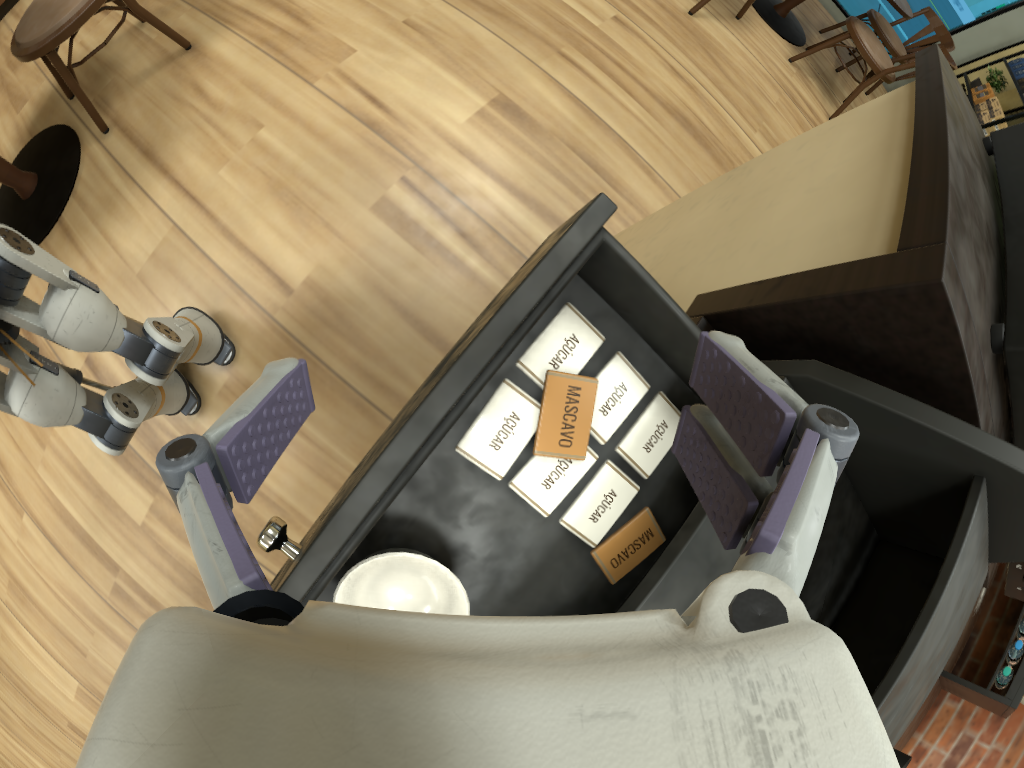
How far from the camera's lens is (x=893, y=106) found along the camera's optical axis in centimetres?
29.9

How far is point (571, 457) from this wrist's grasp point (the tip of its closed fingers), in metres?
0.181

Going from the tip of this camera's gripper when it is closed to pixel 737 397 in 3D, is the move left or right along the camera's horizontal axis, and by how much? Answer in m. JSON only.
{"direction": "right", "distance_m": 0.062}

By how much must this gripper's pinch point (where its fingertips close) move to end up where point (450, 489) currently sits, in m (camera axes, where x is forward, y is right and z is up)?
(0.156, -0.038, -0.071)

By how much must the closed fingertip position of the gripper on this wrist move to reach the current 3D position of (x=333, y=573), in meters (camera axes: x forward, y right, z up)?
(0.078, -0.095, -0.104)

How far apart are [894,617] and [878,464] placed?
0.173 metres

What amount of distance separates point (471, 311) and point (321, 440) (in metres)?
0.520

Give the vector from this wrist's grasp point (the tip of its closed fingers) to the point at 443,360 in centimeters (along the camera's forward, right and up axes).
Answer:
(14.7, -4.0, 1.7)

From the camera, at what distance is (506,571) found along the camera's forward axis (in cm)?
29.9

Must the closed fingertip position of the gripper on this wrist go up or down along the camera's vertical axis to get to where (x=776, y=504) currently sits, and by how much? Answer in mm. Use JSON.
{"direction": "down", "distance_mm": 17}

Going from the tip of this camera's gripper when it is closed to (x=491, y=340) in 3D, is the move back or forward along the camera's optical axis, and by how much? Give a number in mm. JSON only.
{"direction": "forward", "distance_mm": 83}

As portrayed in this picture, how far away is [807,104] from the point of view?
1534 mm

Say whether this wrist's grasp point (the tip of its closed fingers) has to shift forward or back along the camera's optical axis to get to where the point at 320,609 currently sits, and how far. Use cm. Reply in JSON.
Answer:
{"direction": "back", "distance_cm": 9.0}

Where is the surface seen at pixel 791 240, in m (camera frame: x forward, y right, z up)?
(0.359, 0.286, 0.147)

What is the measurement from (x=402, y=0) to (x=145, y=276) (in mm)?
1209

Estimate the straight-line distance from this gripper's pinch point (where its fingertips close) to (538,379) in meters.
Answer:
0.167

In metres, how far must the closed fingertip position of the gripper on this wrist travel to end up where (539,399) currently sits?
0.173

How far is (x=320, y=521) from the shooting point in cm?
23.6

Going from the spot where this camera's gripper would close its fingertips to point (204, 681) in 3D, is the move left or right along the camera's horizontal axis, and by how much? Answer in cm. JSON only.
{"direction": "left", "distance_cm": 2.4}

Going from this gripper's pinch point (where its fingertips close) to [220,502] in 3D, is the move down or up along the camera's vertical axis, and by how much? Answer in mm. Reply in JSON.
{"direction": "down", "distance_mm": 21}
